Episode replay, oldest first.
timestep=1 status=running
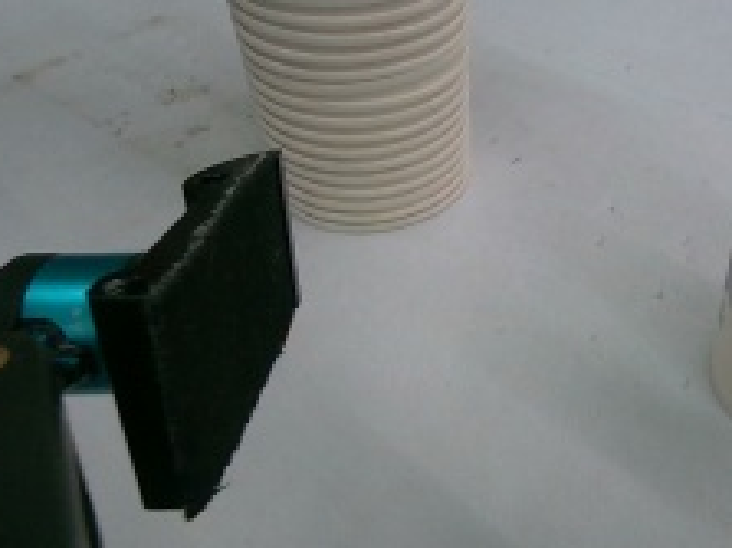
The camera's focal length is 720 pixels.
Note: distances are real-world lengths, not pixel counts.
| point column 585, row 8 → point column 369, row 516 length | 11.1 inches |
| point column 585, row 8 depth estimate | 13.6 inches |
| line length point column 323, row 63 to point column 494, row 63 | 5.4 inches |
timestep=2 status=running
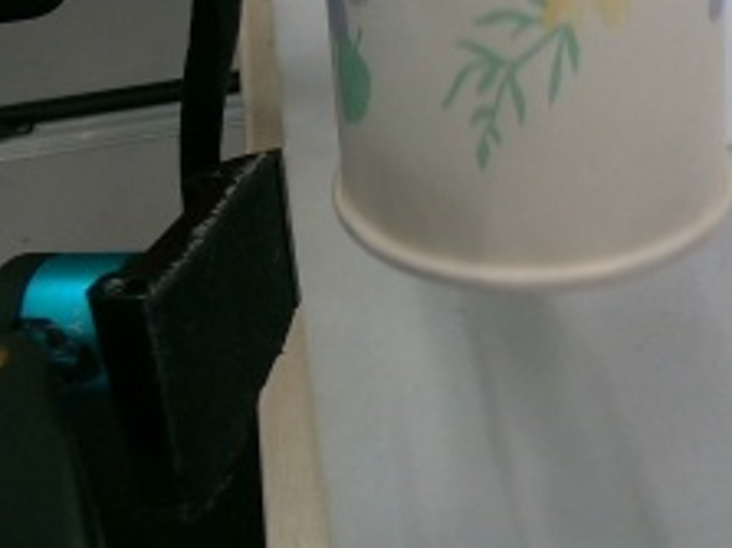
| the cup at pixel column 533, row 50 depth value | 4.0 inches |
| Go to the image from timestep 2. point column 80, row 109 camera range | 59.5 inches |
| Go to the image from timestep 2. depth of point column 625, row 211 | 4.3 inches |
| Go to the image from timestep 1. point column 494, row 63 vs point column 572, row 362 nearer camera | Point column 572, row 362 |
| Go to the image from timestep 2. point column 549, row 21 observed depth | 3.9 inches |
